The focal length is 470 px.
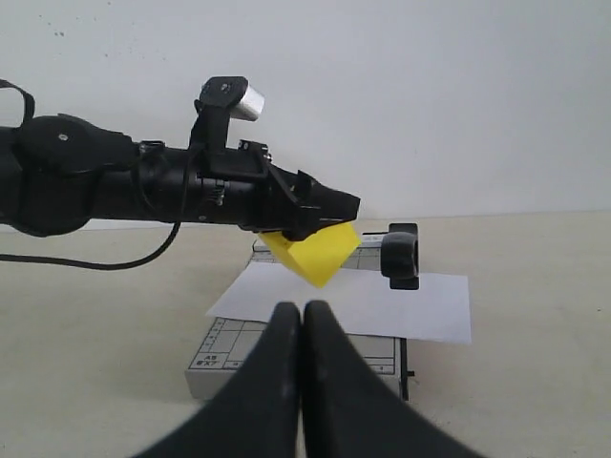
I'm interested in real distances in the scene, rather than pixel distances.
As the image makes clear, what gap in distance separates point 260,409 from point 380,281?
1.365 ft

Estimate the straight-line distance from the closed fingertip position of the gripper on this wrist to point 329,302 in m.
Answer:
0.342

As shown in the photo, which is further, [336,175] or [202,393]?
[336,175]

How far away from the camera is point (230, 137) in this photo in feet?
2.280

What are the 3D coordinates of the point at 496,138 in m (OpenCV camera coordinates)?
(0.253, -0.092, 0.622)

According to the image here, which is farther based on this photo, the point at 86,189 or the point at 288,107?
the point at 288,107

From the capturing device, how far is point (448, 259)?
0.578m

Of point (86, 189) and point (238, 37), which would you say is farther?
point (238, 37)

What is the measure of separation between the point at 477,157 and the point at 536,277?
189 millimetres

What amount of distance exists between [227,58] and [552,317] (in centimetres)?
49.7

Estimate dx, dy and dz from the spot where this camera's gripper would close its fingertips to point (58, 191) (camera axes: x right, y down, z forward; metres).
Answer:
(-0.152, -0.043, 0.174)

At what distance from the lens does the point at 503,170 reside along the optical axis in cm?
63.9

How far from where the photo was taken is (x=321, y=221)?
36.3 centimetres

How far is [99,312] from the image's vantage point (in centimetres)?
57.6

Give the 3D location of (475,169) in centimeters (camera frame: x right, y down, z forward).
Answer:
(23.5, -5.4, 64.6)

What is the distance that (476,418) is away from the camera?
14.07 inches

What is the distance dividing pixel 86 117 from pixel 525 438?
697 millimetres

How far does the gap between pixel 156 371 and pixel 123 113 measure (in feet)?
1.358

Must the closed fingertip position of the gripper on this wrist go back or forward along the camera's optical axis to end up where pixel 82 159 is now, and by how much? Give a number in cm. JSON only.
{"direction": "forward", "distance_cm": 17.2}

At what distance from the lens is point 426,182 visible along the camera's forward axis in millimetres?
668

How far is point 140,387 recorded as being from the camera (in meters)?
0.441

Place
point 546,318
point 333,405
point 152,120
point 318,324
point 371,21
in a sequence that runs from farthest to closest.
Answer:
1. point 152,120
2. point 371,21
3. point 546,318
4. point 318,324
5. point 333,405

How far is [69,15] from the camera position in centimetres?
66.1

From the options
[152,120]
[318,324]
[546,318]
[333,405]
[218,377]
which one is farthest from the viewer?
[152,120]

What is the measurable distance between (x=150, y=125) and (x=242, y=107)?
40.5 cm

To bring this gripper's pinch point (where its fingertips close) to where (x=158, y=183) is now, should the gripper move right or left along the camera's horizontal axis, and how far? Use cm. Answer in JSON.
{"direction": "left", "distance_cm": 9.8}

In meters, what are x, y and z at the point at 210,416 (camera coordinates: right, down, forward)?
(-0.014, 0.030, 0.069)
